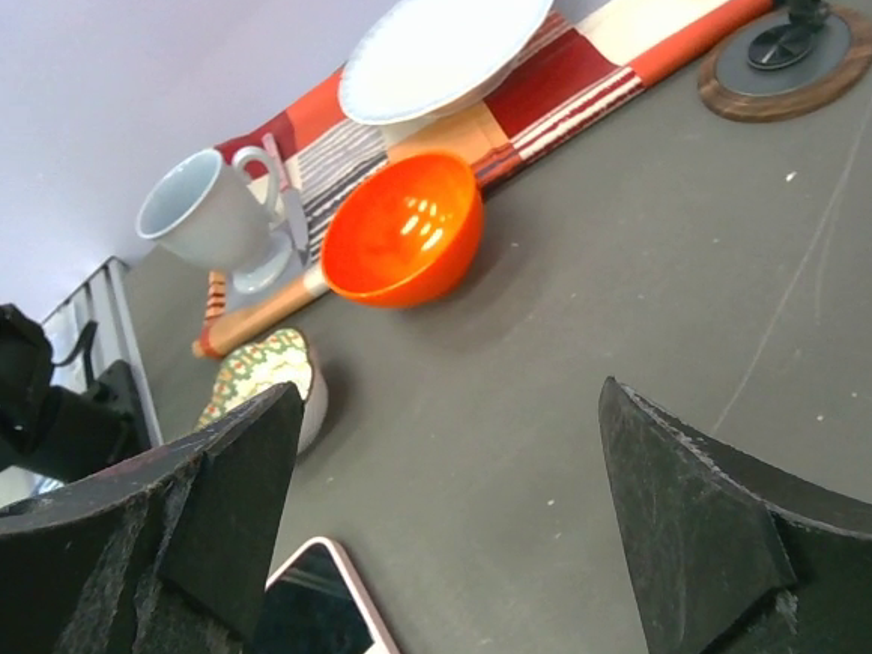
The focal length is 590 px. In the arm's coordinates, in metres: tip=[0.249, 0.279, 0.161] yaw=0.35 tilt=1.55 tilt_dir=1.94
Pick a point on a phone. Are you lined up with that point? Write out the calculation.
Phone: at (320, 623)
Where the gripper would land if lowered straight down: (614, 555)
Gap right in the image ≈ -0.149 m
Gap up in the image ≈ -0.016 m
Image right, in the arm's axes = (cos(yaw), sin(yaw)) = (cos(0.35), sin(0.35)) = (0.939, 0.343)
Image up, in the arm's axes = (-sin(yaw), cos(yaw)) = (-0.343, 0.939)
Move = gap right × image right + gap up × image up = -0.149 × (0.939, 0.343) + (-0.016) × (-0.343, 0.939) = (-0.134, -0.066) m
Target = tip + move = (0.249, 0.279) + (-0.134, -0.066) = (0.115, 0.213) m
Distance to move = √((-0.134)² + (-0.066)²) = 0.149 m
Lined up (within 0.02 m)? 0.149 ≥ 0.02, so no
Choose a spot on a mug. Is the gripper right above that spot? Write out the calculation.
Mug: at (200, 212)
Where the gripper would land if lowered straight down: (614, 555)
Gap right in the image ≈ -0.237 m
Gap up in the image ≈ 0.244 m
Image right, in the arm's axes = (cos(yaw), sin(yaw)) = (cos(0.35), sin(0.35)) = (0.939, 0.343)
Image up, in the arm's axes = (-sin(yaw), cos(yaw)) = (-0.343, 0.939)
Move = gap right × image right + gap up × image up = -0.237 × (0.939, 0.343) + 0.244 × (-0.343, 0.939) = (-0.306, 0.148) m
Target = tip + move = (0.249, 0.279) + (-0.306, 0.148) = (-0.057, 0.427) m
Distance to move = √((-0.306)² + 0.148²) = 0.340 m
Lined up (within 0.02 m)? 0.340 ≥ 0.02, so no
